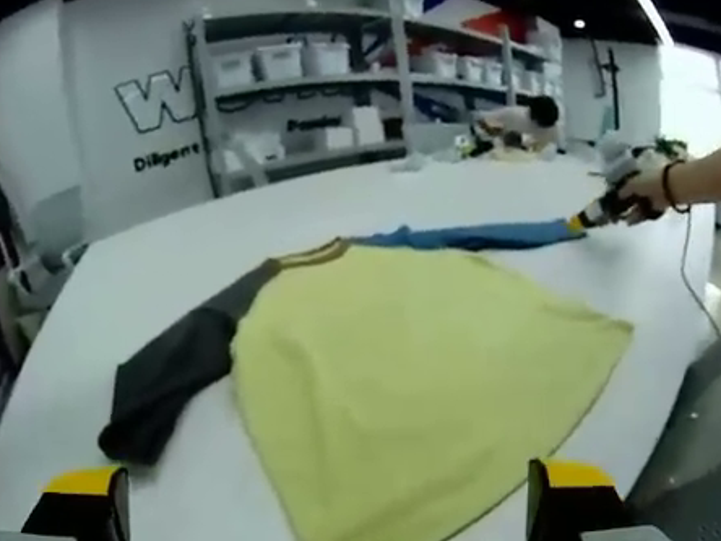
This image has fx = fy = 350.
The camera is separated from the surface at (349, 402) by 25.1 centimeters.
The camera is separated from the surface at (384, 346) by 31.2 centimeters.
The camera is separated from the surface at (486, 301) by 37.0 centimeters.
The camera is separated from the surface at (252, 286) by 43.4 centimeters.
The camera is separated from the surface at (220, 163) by 197.9 centimeters.
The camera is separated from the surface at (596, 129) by 392.2 centimeters.
